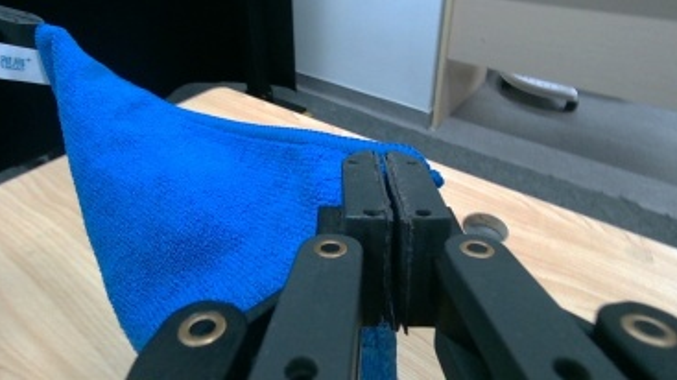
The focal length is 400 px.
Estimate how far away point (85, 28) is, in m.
1.271
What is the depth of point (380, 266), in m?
0.079
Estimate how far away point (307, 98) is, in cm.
201.7
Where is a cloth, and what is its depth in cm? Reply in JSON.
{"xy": [192, 205], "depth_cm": 15.3}
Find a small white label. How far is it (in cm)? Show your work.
Position in the image: (15, 63)
Opposite edges: (14, 79), (18, 46)
Size in pixels = √((18 - 14)² + (79 - 46)²) = 33 px
True size ≈ 2.0 cm
Distance from the camera = focal length × true size / size in pixels = 400 × 2.0 / 33 = 24.2 cm
